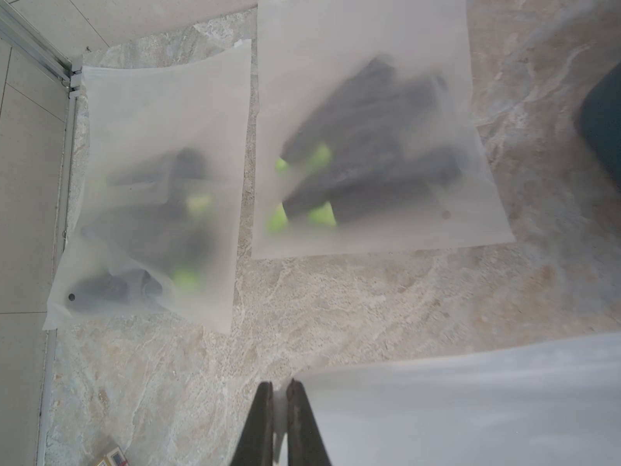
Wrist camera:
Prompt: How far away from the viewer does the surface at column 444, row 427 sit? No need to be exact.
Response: 23 cm.

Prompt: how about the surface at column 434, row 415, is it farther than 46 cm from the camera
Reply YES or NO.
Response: NO.

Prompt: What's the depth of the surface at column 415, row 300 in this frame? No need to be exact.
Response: 27 cm.

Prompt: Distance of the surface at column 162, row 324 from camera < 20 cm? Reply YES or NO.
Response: NO.

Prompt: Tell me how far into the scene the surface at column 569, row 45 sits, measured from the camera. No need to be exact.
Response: 31 cm.

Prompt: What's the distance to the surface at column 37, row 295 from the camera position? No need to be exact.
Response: 33 cm.

